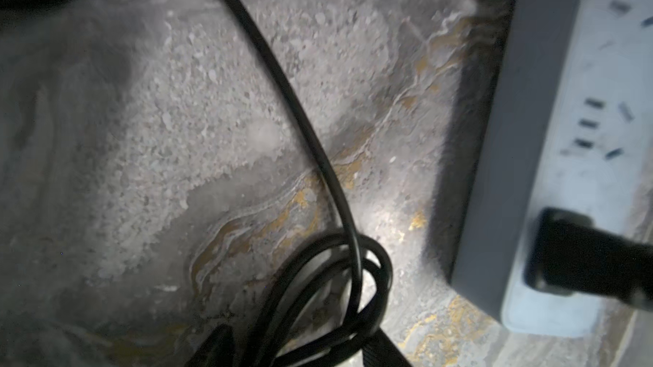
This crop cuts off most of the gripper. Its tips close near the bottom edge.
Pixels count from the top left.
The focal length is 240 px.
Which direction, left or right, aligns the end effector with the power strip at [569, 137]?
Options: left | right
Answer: right
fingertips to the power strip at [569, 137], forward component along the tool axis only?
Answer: 1.9 centimetres
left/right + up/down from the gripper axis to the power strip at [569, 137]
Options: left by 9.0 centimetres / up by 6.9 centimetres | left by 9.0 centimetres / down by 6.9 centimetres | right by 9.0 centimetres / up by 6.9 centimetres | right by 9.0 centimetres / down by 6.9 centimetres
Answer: right by 9.0 centimetres / up by 6.9 centimetres
